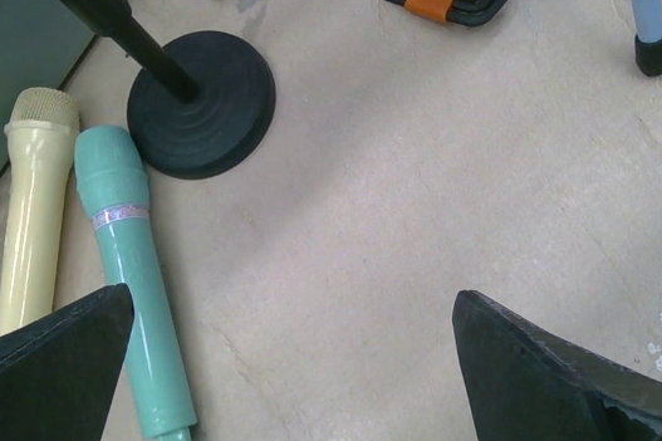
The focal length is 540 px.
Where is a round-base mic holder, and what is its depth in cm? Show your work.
Location: (199, 136)
Edges: (149, 163), (254, 48)
Apparent size = sqrt((254 - 149)**2 + (163 - 48)**2) = 156 px
Real size ~ 10.7 cm
Depth = focal length * real size / apparent size = 540 * 10.7 / 156 = 37.0 cm
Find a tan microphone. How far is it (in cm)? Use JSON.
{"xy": [43, 125], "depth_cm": 36.7}
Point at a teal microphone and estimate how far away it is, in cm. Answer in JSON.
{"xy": [109, 171], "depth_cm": 34.9}
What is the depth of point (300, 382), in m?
0.322
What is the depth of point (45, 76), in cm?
40.2
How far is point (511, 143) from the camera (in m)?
0.328
